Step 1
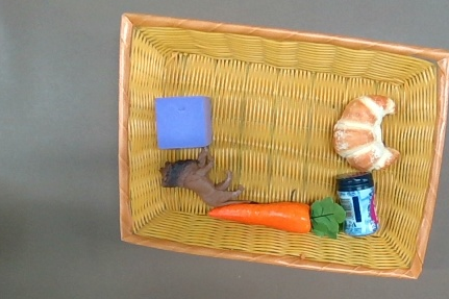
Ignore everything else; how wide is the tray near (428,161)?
about 28.4 cm

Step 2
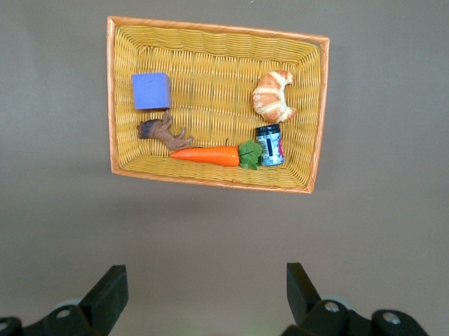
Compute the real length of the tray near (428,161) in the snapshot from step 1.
about 39.8 cm

